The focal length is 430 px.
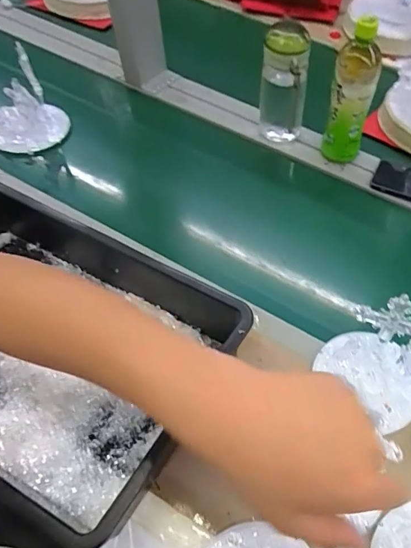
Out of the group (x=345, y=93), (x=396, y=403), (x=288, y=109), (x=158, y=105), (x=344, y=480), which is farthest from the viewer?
(x=158, y=105)

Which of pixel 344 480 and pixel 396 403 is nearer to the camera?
pixel 344 480

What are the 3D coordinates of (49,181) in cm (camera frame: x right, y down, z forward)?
(-26.7, -15.5, 84.1)

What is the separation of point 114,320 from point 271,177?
52.3 centimetres

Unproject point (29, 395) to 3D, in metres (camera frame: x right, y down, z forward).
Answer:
(-0.193, 0.140, 0.506)

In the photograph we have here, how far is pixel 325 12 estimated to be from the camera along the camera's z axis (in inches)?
41.65

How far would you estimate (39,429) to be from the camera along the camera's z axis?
1.575 feet

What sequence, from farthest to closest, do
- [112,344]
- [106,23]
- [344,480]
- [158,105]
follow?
[106,23] → [158,105] → [112,344] → [344,480]

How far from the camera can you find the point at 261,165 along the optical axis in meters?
0.761

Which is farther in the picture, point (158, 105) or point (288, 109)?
point (158, 105)

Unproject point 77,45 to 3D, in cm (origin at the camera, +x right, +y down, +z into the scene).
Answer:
(-25.9, -47.2, 103.9)

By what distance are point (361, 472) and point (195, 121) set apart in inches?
28.80

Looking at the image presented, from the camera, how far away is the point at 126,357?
28.9cm

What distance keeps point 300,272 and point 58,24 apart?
0.801 meters

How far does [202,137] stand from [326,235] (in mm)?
274

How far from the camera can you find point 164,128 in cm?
81.5

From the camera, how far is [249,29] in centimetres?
119.1

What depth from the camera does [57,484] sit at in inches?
17.34

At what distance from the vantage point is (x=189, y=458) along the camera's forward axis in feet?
1.486

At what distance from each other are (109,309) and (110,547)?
0.261 m

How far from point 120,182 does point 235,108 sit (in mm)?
262

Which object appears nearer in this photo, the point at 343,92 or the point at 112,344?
the point at 112,344

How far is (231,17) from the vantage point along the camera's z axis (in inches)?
47.29
